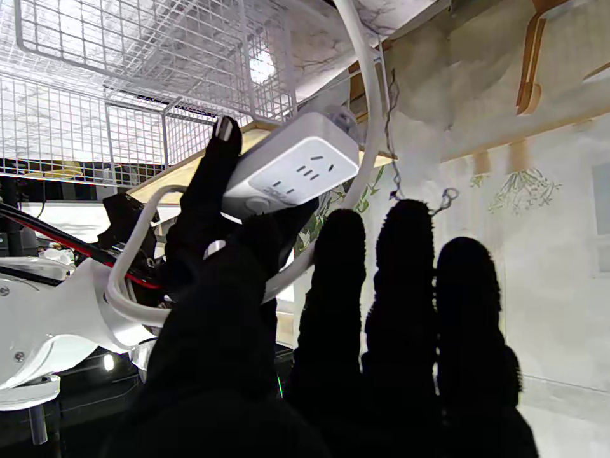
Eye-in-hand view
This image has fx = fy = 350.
Q: What depth would a depth sensor at the camera report for the drawer located at (136, 63)? No need to be exact.
A: 20 inches
Q: What depth would a depth sensor at the camera report for point (101, 105)? No need to be exact.
A: 24 inches
Q: What depth would a depth sensor at the camera report for point (161, 298)? No need to be exact.
A: 11 inches
Q: What depth would a depth sensor at the camera report for the strip located at (295, 168)? No need to be exact.
A: 9 inches
Q: What depth would a depth sensor at the camera report for point (477, 181)? No need to be exact.
A: 23 inches
Q: What depth would a depth sensor at the camera report for point (569, 47)? No need to be exact.
A: 20 inches
Q: What's the range from the camera to point (413, 46)? No need to be exact.
A: 29 inches
Q: What's the depth of point (74, 70) in this frame? No need to be exact.
A: 19 inches
